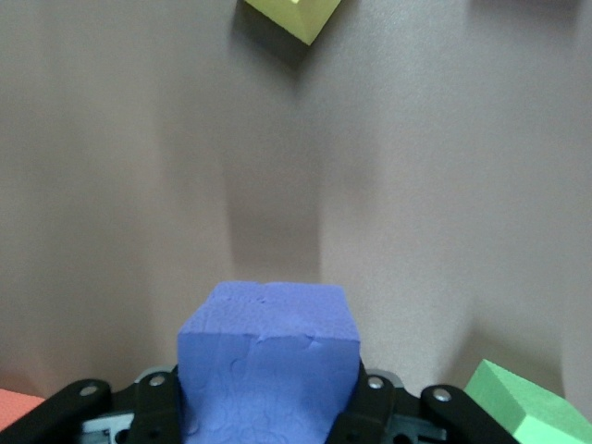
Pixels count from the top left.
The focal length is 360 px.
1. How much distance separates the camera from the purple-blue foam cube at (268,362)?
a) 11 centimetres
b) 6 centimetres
a
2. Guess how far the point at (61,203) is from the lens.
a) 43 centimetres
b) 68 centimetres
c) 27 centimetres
c
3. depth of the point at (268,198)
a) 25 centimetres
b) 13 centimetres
a
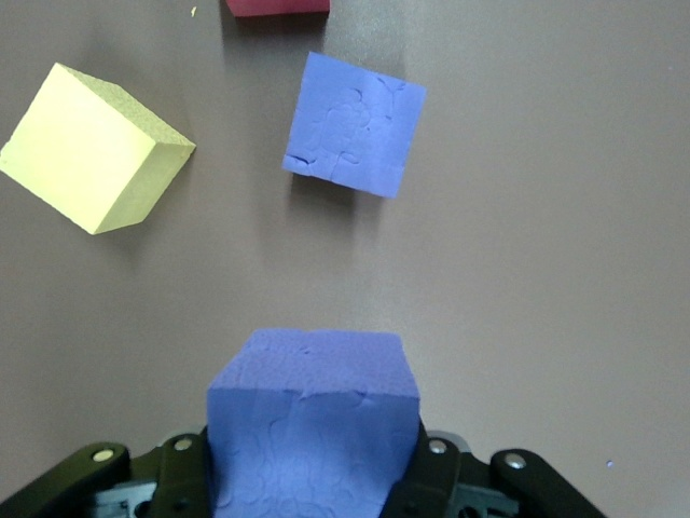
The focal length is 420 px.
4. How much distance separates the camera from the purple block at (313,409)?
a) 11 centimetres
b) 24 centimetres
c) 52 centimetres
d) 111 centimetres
a
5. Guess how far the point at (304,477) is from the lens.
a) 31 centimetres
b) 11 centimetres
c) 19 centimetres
b
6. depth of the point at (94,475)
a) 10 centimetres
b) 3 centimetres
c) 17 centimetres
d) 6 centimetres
a
